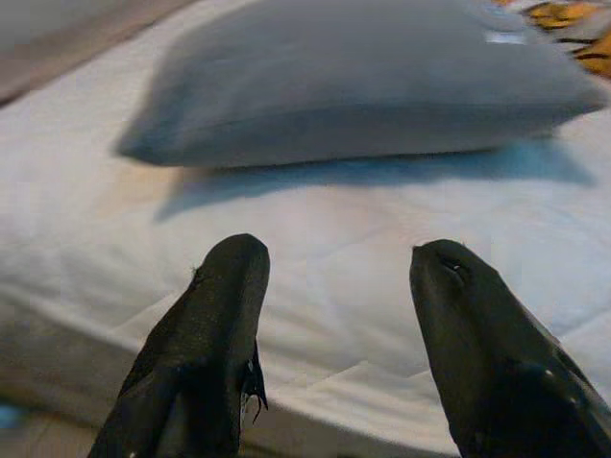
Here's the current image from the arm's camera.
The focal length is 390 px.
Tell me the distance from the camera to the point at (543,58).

About 31.3 cm.

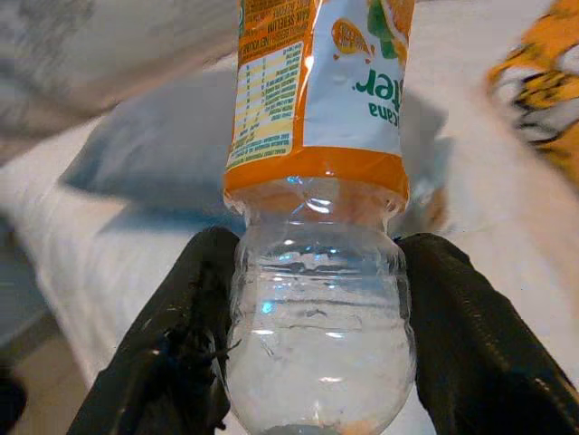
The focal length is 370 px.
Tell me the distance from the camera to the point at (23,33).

About 78.1 cm.

